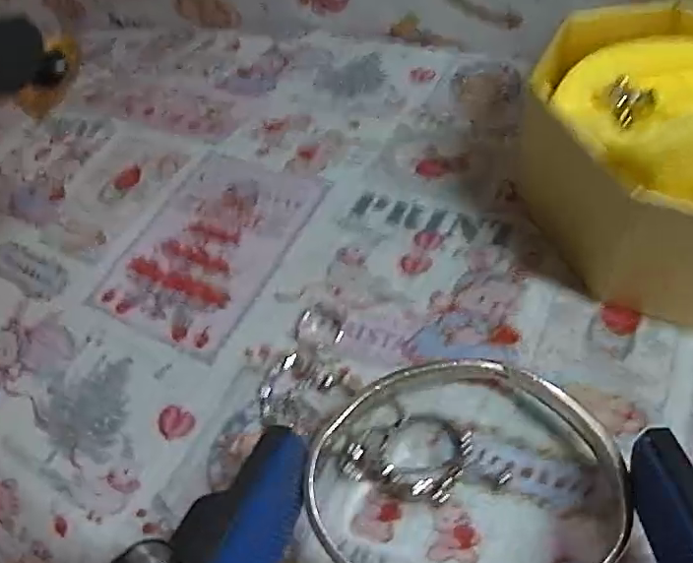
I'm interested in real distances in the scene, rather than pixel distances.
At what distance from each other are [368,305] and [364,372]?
0.84 inches

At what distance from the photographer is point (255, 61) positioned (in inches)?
10.33

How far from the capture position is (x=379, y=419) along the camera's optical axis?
0.455 ft

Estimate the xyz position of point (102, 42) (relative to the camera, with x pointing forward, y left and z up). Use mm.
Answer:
(318, 150, 138)

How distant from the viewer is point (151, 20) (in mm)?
318

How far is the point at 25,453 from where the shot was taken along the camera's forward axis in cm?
14.5

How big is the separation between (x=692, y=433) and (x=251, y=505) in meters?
0.100

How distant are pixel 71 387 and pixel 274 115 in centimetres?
12.8

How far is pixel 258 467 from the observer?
0.343ft

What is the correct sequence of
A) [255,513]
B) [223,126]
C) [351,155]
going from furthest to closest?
1. [223,126]
2. [351,155]
3. [255,513]

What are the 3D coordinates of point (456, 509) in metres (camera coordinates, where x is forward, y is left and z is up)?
(0.121, -0.022, -0.049)

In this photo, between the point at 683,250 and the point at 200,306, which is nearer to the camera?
the point at 683,250

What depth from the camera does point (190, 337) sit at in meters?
0.166

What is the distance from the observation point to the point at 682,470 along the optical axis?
0.089m

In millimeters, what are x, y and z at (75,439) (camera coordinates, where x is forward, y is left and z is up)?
(146, 74, -41)

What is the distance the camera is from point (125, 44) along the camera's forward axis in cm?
30.7

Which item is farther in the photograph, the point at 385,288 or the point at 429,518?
the point at 385,288

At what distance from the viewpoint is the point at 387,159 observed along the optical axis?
0.203m

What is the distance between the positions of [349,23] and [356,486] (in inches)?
8.47

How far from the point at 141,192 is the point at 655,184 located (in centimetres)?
16.9

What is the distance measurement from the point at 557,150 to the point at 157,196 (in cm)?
13.7

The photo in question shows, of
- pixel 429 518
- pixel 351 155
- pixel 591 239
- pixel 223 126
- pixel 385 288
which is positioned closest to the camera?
pixel 429 518

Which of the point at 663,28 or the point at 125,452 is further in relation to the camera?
the point at 663,28
